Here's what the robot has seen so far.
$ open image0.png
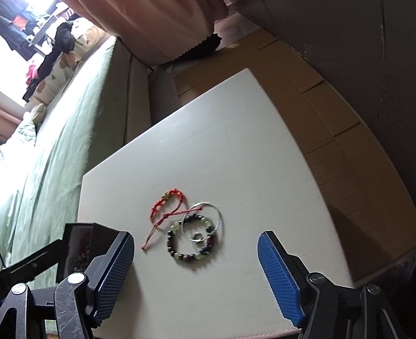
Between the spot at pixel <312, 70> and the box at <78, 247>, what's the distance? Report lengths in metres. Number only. 1.02
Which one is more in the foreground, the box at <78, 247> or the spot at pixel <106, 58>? box at <78, 247>
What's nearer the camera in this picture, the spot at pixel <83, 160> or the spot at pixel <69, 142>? spot at pixel <83, 160>
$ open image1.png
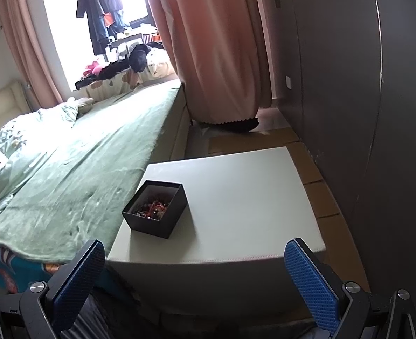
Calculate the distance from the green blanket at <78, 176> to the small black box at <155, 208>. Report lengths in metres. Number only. 0.47
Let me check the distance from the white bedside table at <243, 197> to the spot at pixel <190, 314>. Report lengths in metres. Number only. 0.42
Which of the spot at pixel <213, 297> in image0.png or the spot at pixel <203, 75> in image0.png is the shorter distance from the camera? spot at pixel <213, 297> in image0.png
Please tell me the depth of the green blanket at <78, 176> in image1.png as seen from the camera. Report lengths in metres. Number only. 0.73
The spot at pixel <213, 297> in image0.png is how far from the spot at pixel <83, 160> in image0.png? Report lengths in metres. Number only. 0.51
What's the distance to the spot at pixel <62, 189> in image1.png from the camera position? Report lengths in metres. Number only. 0.68
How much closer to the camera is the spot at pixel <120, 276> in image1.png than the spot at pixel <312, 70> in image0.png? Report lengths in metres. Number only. 0.38
